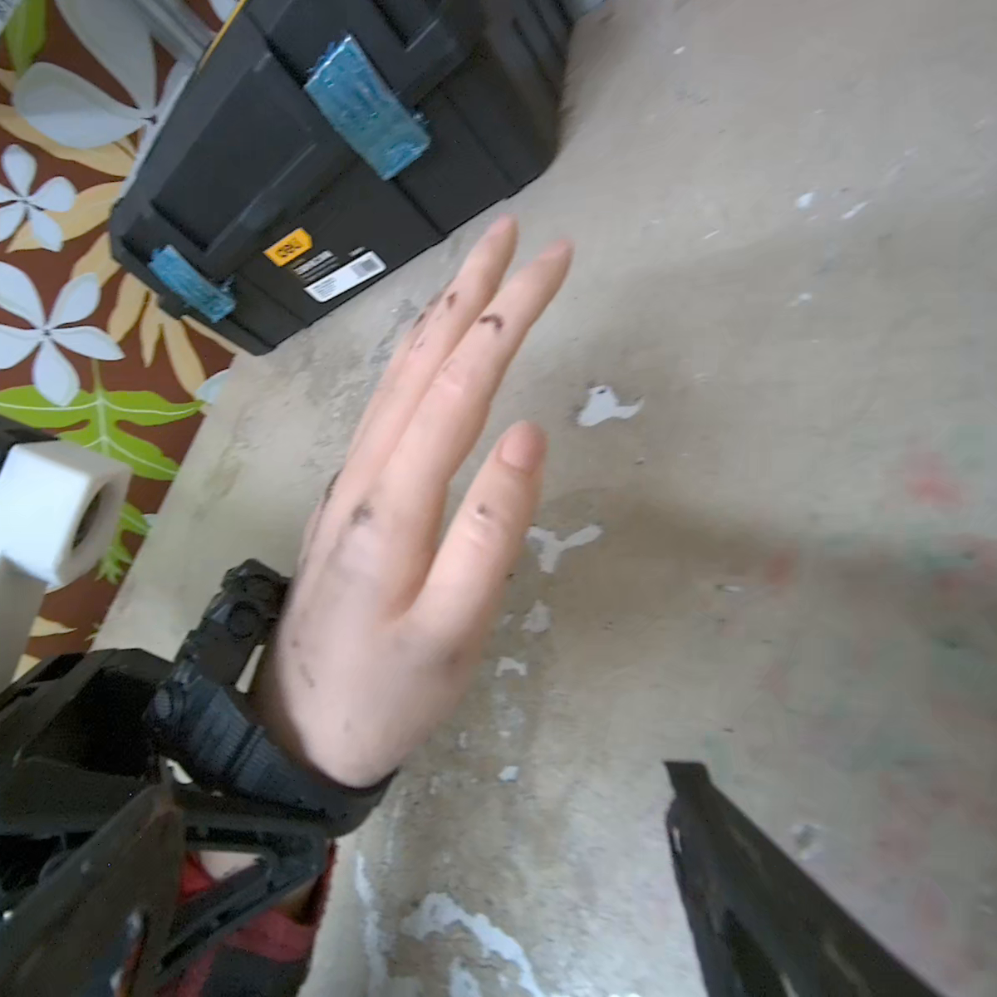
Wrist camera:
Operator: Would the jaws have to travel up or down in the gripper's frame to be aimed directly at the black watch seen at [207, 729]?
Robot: To aim directly at the black watch seen at [207, 729], the end effector must shift, in its own frame, down.
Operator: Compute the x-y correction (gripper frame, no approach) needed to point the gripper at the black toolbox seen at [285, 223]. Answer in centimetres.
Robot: Move the gripper 11.3 cm left and 7.1 cm up.
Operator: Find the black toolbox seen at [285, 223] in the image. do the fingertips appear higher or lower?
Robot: In the image, the fingertips appear lower than the black toolbox seen at [285, 223].
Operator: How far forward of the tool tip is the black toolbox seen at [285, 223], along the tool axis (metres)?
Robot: 0.428 m in the pointing direction.
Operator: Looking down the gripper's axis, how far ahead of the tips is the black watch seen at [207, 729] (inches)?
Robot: About 1.8 in, forward only.
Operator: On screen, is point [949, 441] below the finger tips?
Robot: No.
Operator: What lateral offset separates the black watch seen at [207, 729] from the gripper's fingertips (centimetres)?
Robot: Something like 5.8 cm left.
